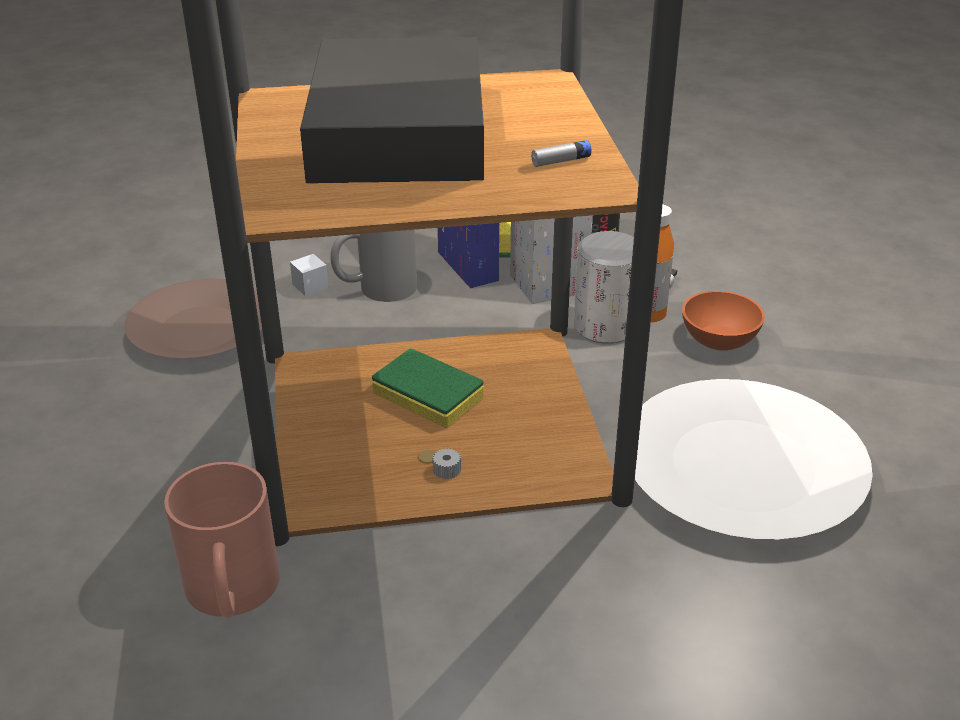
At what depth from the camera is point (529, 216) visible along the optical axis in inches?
34.82

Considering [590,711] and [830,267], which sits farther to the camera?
[830,267]

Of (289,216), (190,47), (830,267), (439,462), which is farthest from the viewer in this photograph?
(830,267)

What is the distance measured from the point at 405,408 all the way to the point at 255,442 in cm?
24.8

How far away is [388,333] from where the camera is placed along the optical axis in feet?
4.301

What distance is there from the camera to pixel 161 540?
1.040 m

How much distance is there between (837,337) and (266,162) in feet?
2.298

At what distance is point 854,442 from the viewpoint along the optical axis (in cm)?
112.1

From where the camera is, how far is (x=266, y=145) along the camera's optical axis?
3.226ft

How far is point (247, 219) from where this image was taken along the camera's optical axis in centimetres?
87.5

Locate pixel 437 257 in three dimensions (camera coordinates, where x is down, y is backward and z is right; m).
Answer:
(-0.132, -1.451, -0.055)

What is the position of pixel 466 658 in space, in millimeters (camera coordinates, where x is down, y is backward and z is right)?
(245, -928, -11)

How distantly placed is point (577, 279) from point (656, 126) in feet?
1.428

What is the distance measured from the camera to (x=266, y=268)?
46.95 inches

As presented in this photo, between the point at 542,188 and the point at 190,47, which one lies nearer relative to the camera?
the point at 190,47

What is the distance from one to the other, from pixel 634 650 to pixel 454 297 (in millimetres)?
564

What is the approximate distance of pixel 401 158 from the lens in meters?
0.913

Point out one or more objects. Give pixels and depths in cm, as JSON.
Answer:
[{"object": "battery", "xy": [561, 153], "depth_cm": 94.4}, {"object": "mug", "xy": [225, 547], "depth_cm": 91.9}]
